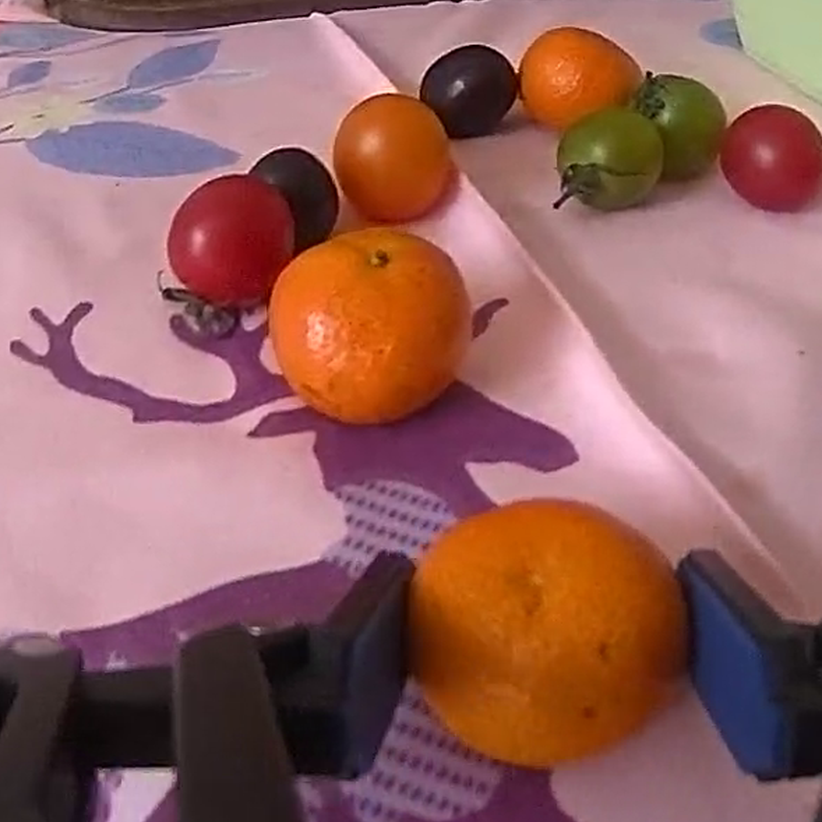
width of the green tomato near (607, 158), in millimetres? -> Around 28 millimetres.
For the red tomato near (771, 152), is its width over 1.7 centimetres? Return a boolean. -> True
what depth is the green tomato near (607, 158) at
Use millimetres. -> Around 264 millimetres.
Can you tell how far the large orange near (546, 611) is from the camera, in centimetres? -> Around 13.6 centimetres.
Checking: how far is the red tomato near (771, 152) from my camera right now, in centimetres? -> Around 27.3 centimetres.
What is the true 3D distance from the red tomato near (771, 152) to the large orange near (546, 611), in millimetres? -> Around 172 millimetres.
